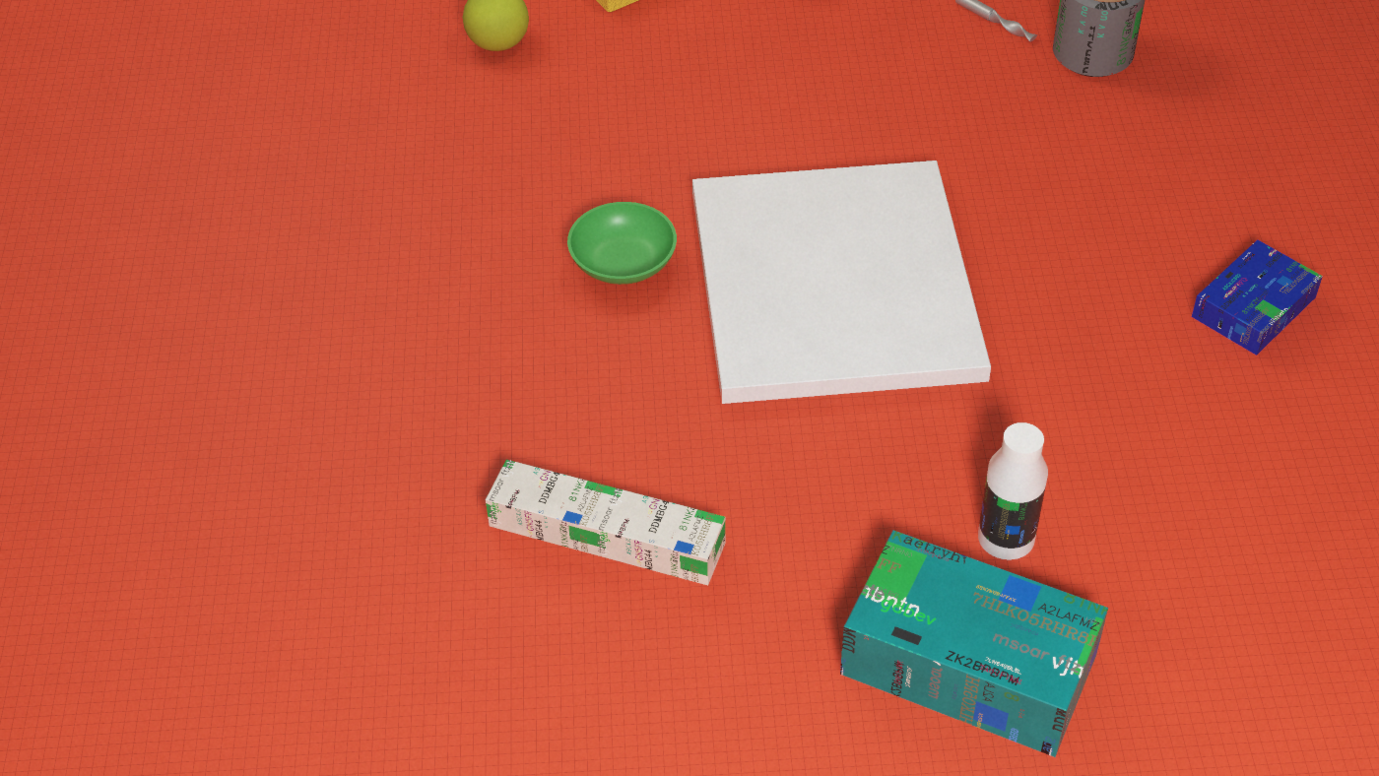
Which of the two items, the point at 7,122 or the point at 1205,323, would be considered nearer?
the point at 1205,323

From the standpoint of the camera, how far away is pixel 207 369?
1.691 m

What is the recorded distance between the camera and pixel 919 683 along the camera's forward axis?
4.714ft

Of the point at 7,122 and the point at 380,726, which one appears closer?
the point at 380,726

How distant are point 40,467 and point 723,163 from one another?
2.212ft

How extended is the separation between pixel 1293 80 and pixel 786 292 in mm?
590

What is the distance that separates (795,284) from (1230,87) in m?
0.519

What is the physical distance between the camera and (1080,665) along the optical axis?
140.2 centimetres

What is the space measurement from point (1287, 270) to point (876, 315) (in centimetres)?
36.3

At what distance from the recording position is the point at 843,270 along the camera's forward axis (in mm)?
1728

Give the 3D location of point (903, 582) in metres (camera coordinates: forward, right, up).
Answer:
(1.452, 0.159, -0.144)

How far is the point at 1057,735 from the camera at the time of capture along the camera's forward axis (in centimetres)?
140.4

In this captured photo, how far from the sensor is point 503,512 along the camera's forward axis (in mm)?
1552

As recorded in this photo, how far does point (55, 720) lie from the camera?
146.2 cm

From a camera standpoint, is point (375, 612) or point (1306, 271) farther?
point (1306, 271)

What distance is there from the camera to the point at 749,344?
5.485ft

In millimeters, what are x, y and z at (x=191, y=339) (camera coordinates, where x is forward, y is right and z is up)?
(1715, -436, 43)
